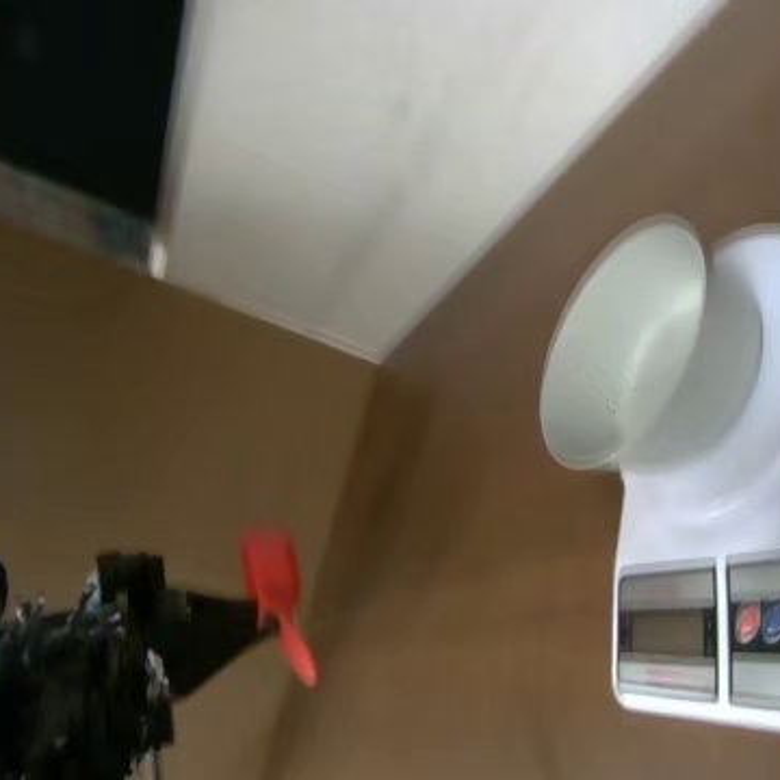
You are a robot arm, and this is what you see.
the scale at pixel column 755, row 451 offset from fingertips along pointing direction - 18 centimetres
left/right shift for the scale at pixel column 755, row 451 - right by 11 centimetres
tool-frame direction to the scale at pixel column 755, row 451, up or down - down
